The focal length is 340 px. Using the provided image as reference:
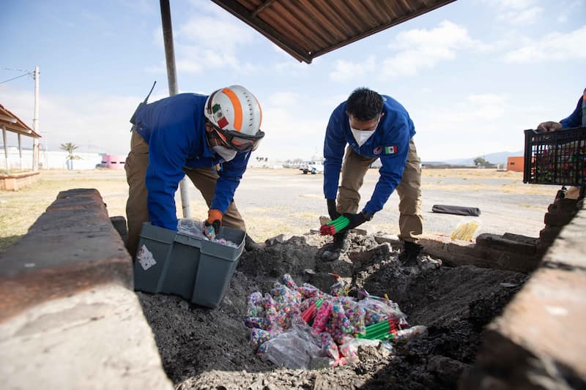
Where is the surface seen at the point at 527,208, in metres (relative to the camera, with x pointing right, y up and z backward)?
(6.84, -0.41, -9.83)

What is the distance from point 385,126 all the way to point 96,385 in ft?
10.8

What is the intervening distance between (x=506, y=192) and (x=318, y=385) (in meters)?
16.5

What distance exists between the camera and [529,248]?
3.27 m

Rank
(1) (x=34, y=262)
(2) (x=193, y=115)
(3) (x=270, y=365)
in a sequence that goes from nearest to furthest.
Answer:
1. (1) (x=34, y=262)
2. (3) (x=270, y=365)
3. (2) (x=193, y=115)

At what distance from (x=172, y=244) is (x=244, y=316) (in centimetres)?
84

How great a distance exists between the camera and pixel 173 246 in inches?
100

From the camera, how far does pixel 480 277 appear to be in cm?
311

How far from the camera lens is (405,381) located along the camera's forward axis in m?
1.60

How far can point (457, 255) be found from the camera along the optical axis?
12.6 feet

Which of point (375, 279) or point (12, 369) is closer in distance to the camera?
point (12, 369)

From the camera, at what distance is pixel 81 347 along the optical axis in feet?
2.87

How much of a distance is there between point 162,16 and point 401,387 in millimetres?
4634

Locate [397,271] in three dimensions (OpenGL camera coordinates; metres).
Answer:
(1.12, -0.82, -3.60)

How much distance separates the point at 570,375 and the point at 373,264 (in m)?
3.32

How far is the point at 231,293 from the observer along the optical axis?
9.66 feet

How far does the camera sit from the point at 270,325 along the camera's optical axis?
105 inches

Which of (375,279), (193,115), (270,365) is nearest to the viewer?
(270,365)

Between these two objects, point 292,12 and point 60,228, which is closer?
point 60,228

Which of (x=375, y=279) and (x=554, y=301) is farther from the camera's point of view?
(x=375, y=279)

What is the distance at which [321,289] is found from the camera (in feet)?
11.6

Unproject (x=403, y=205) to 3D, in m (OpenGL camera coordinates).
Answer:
(1.33, -0.13, -4.04)

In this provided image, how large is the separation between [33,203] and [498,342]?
11586mm
